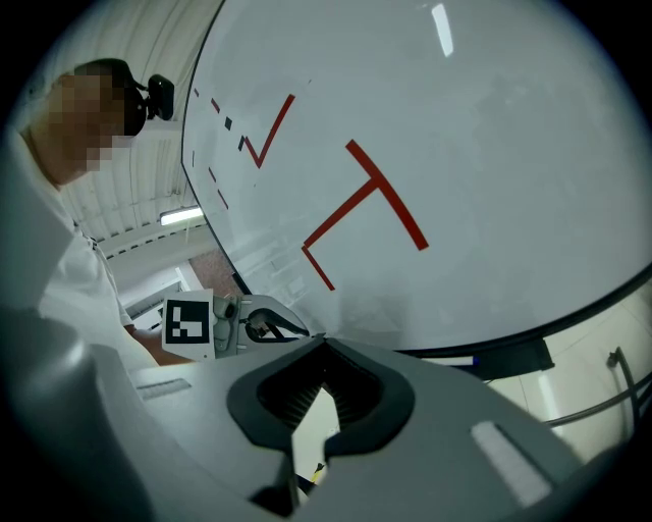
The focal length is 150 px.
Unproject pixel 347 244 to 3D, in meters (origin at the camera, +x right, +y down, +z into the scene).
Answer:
(0.024, -0.019, 0.179)

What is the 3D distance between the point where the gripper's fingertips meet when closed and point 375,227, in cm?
11.2

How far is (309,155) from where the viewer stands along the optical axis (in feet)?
0.503

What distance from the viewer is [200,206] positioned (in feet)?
1.555

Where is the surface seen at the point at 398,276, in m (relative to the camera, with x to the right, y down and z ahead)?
(0.078, 0.018, 0.159)

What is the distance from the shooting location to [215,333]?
16.2 centimetres

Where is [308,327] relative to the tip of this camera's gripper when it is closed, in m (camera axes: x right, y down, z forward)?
(-0.037, 0.106, 0.236)

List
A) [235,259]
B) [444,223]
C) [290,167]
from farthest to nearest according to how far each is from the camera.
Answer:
[235,259], [290,167], [444,223]

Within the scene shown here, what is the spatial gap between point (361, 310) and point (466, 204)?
7.07 inches

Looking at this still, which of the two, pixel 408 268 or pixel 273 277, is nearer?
pixel 408 268

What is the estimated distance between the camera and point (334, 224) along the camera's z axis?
7.00 inches

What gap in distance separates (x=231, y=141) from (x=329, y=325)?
1.309ft

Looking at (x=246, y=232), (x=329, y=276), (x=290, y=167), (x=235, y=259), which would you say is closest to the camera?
(x=290, y=167)

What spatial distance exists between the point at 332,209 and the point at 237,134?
230mm

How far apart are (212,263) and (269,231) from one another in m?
5.807

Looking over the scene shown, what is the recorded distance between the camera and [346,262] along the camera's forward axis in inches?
7.56

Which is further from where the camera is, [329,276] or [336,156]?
[329,276]

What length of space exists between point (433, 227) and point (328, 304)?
0.194 m

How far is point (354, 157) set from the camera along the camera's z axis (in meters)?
0.129

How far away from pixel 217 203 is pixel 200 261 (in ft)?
19.520

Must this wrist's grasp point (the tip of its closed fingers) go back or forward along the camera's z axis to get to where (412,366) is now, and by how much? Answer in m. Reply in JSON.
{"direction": "back", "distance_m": 0.047}

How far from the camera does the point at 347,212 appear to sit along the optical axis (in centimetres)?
16.1

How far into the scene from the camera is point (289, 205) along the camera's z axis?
205 millimetres

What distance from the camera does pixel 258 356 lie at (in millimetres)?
70

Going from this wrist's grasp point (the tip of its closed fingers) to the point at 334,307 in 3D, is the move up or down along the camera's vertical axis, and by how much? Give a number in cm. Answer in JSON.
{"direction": "down", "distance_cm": 2.6}

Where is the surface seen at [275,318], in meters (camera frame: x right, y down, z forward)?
(-0.081, 0.092, 0.228)

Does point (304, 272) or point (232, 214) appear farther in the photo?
point (232, 214)
